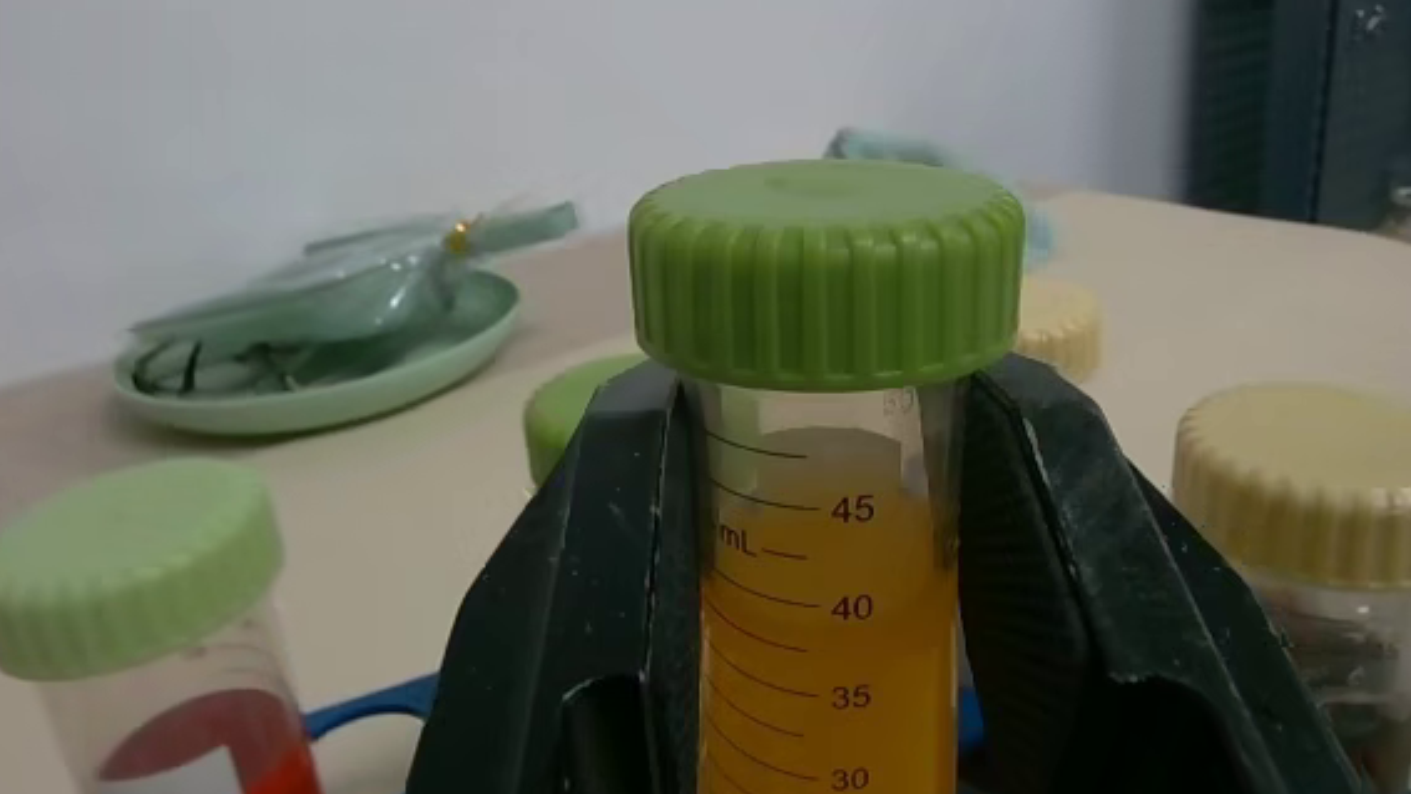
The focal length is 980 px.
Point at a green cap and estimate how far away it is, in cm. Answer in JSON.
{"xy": [805, 275], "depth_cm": 7.1}
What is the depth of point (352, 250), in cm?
51.8
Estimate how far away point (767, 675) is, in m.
0.091
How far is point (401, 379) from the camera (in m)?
0.439
